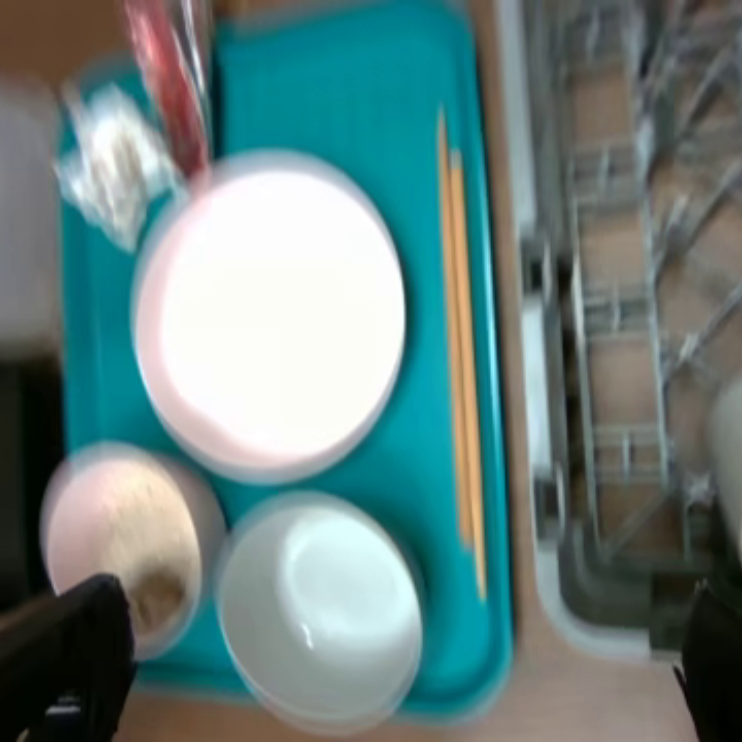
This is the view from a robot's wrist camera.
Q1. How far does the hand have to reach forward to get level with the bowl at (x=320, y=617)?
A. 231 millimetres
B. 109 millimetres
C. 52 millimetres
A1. A

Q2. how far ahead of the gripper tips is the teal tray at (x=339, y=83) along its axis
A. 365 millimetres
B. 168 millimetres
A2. A

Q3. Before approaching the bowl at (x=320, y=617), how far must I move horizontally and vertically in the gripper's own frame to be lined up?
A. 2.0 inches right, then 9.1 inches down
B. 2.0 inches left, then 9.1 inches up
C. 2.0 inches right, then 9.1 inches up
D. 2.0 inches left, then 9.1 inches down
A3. D

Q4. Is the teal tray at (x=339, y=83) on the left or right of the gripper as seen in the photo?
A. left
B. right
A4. A

